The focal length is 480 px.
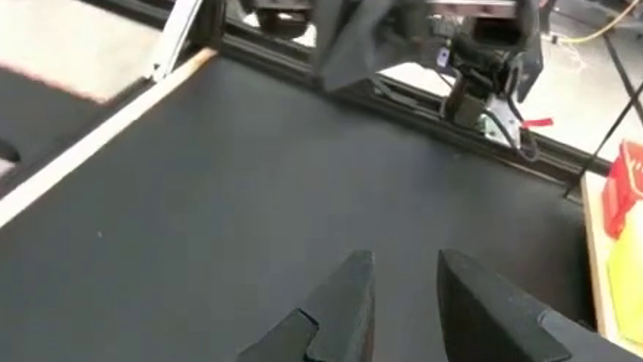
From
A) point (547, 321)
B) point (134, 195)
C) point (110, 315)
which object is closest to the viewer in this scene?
point (547, 321)

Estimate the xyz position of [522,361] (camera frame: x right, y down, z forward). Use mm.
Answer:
(28, 25, 63)

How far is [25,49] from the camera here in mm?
577

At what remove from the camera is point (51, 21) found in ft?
2.080

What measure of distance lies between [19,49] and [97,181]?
0.789ft

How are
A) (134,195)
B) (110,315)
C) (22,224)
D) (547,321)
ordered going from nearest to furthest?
(547,321), (110,315), (22,224), (134,195)

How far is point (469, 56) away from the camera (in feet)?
1.889

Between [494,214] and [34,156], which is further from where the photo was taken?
[494,214]

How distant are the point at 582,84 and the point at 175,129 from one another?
311.0 cm

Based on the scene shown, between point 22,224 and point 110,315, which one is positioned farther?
point 22,224

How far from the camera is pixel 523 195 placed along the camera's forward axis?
563mm

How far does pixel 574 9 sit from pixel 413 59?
438.4 centimetres

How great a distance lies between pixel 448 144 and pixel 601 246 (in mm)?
228

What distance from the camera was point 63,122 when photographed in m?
0.495

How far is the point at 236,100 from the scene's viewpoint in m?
0.586

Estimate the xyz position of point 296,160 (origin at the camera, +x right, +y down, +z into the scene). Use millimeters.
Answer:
(-25, -22, 525)

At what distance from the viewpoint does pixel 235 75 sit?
630 mm

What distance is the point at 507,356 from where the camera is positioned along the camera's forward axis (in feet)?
0.222

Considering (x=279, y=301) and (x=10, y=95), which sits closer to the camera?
(x=279, y=301)

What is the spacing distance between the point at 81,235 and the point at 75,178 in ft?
0.226

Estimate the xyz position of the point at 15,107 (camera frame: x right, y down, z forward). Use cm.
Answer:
(-29.4, -7.0, 49.8)

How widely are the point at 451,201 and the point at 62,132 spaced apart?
0.398m

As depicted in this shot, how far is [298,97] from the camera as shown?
24.47 inches
